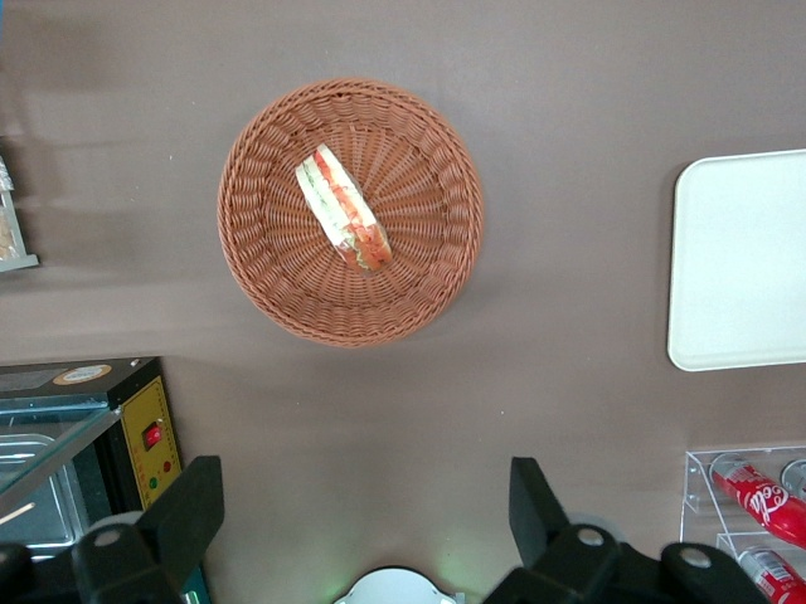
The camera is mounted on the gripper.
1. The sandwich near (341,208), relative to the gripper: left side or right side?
Left.
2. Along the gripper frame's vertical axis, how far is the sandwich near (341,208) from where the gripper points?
97 millimetres up.
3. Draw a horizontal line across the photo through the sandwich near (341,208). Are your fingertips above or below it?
Below.
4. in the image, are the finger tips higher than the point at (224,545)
Yes.
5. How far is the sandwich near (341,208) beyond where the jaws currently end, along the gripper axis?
343 millimetres.
